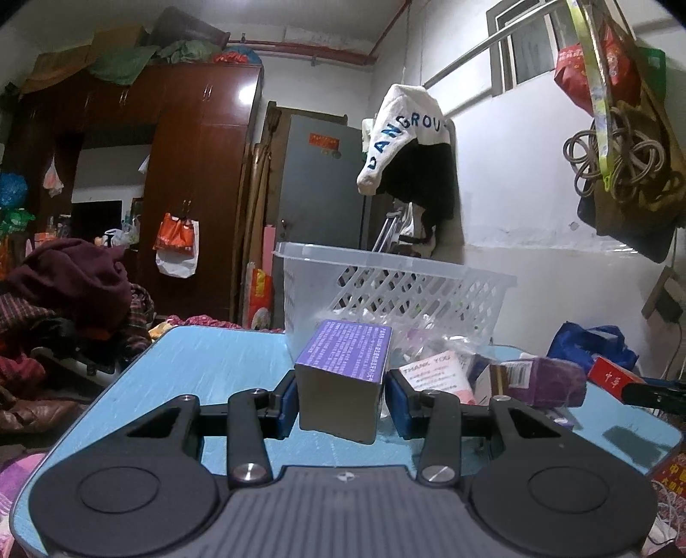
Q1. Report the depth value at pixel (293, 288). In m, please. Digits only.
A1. 0.313

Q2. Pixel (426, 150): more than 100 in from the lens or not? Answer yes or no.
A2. no

